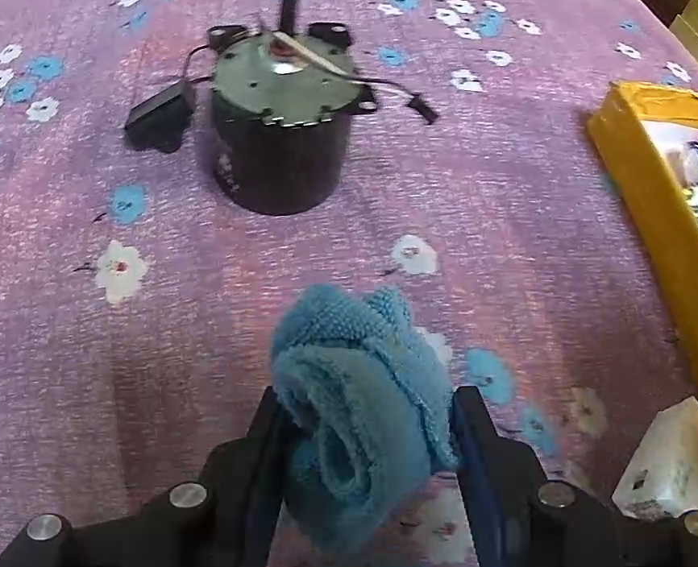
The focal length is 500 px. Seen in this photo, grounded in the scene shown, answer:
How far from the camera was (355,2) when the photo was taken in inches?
12.05

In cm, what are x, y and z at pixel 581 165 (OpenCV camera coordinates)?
(13.2, -6.7, 25.4)

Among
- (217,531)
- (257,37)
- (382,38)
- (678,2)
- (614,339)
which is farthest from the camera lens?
(678,2)

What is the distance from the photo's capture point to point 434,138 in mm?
241

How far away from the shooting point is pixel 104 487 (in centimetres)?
13.8

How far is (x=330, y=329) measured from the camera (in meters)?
0.102

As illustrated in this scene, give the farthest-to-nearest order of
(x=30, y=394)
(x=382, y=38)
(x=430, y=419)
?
(x=382, y=38), (x=30, y=394), (x=430, y=419)

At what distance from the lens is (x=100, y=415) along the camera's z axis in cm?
15.0

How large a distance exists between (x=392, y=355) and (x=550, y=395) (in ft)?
0.360

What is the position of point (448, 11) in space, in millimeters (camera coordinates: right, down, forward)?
(72, -202, 323)

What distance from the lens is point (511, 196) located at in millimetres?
231

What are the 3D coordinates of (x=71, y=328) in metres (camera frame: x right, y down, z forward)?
(-0.104, 0.017, 0.164)

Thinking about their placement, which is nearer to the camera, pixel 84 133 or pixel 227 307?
pixel 227 307

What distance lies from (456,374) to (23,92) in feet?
0.876

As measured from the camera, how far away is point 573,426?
17.3 centimetres

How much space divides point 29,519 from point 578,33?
477 mm

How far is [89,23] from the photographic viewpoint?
259 mm

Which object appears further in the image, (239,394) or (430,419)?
(239,394)

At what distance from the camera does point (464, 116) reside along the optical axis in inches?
10.02

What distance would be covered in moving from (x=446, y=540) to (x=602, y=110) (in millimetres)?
246

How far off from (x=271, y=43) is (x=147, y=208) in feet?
0.277

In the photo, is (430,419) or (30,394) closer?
(430,419)
